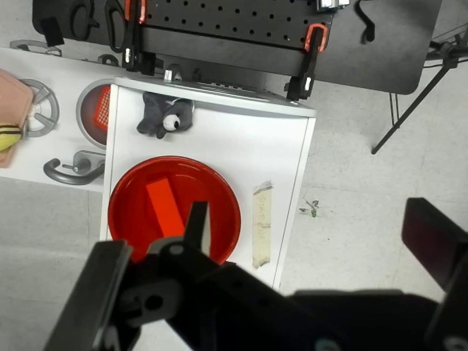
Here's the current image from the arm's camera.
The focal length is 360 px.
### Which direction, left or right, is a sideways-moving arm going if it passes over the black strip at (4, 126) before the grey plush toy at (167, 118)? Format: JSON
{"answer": "right"}

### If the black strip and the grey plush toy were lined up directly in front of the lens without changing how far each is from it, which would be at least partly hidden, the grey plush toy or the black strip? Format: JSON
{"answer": "the black strip"}

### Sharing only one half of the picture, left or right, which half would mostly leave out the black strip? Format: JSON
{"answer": "right"}

